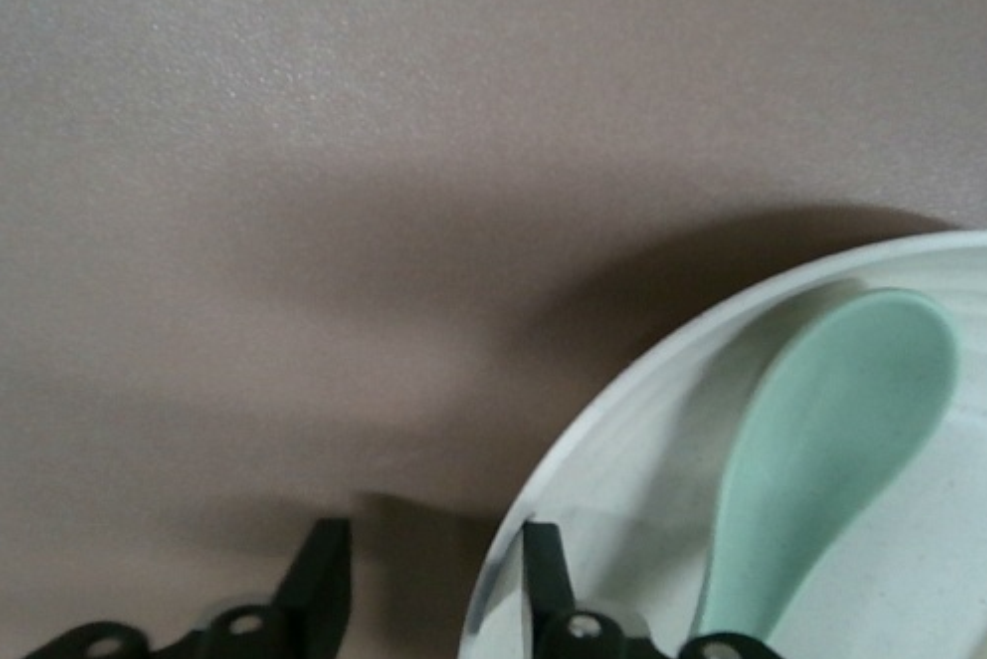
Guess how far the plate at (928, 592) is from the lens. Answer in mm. 175
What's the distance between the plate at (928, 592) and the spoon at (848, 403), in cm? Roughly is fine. 6
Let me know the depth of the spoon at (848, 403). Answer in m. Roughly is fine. 0.15
